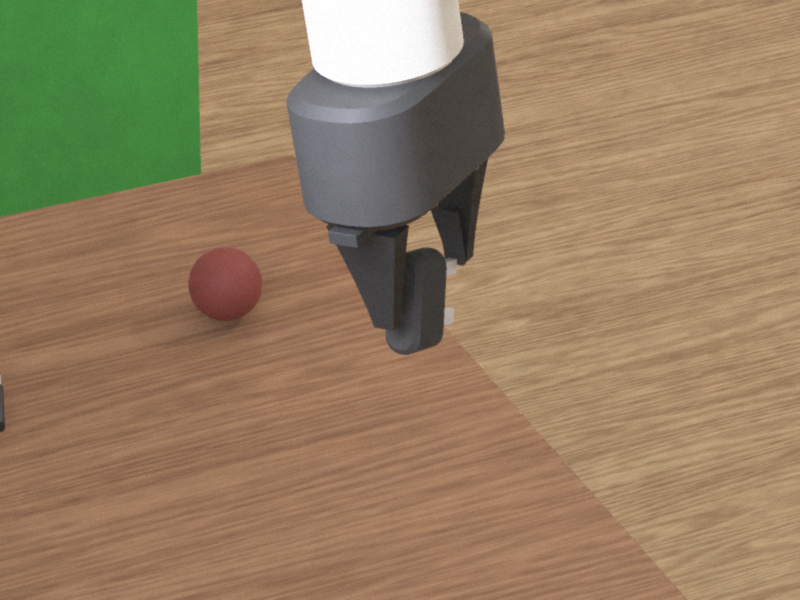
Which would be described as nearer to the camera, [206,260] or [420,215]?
[420,215]

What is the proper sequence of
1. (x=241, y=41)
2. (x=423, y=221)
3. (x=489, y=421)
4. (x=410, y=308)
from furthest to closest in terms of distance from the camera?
(x=241, y=41) > (x=423, y=221) > (x=489, y=421) > (x=410, y=308)

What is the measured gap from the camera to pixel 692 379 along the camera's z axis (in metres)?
3.459

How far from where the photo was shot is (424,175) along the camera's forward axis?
1.150 meters

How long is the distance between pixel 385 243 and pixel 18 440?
1.874 ft

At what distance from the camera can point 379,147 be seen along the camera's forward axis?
3.719 ft

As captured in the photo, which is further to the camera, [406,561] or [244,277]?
[244,277]

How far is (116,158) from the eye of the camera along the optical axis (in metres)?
2.163

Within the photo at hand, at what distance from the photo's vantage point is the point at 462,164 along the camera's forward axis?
117.3 cm

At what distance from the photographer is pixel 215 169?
387.3cm

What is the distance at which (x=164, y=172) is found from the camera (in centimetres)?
218.9

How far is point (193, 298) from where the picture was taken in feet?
5.844

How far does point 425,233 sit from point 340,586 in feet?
7.163

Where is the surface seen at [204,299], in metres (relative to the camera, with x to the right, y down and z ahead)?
(-0.121, 0.000, 1.773)

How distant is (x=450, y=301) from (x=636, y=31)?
0.811 metres

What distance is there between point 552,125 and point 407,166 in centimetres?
286.6

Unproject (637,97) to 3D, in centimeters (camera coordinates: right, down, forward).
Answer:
(33.7, -28.8, 406.9)
